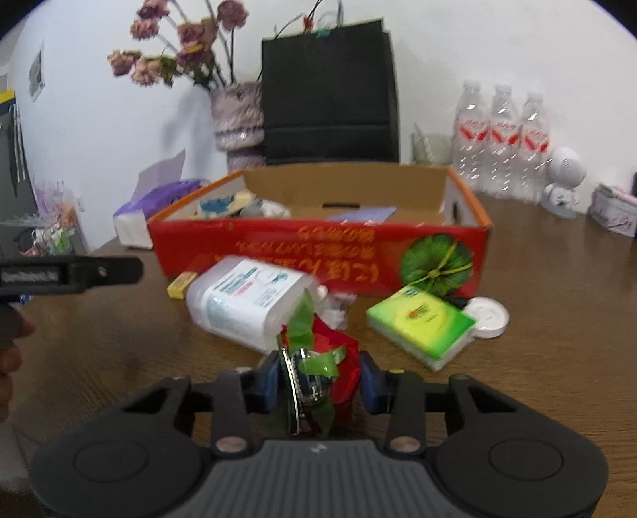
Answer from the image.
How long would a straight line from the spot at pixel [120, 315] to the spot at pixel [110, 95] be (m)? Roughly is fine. It's about 1.09 m.
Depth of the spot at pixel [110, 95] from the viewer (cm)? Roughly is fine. The camera is 74 cm from the spot at pixel [110, 95].
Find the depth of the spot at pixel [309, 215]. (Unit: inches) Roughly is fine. Estimated at 17 in.
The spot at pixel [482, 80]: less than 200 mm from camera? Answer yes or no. No
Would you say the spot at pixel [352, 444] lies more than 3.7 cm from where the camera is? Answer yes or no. Yes
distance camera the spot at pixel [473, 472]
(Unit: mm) The spot at pixel [473, 472] sits about 43 mm away.
